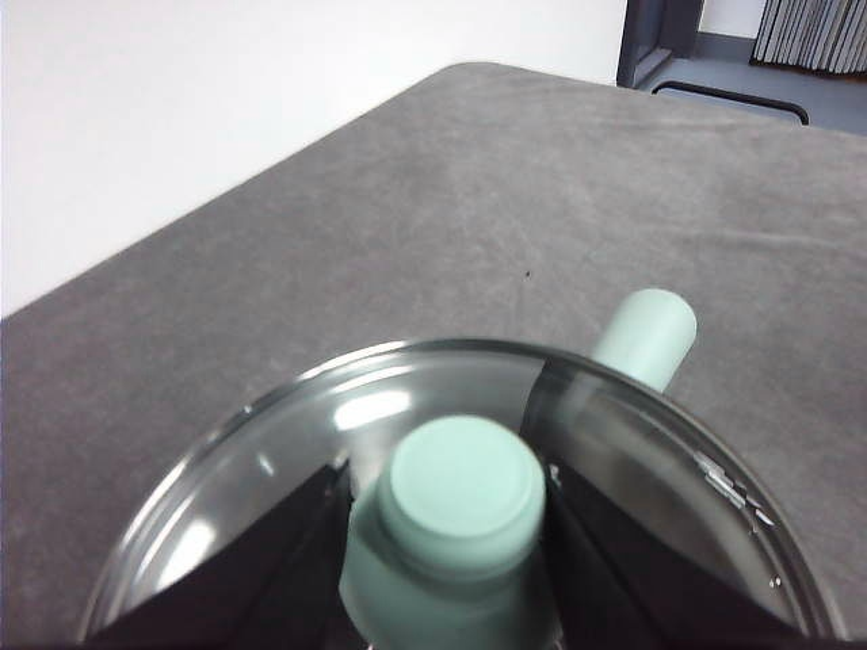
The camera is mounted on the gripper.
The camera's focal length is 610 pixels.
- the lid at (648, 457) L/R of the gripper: Right.
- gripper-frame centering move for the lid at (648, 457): 5.6 centimetres to the right / 2.4 centimetres down.
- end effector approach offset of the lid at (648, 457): 4.4 centimetres.
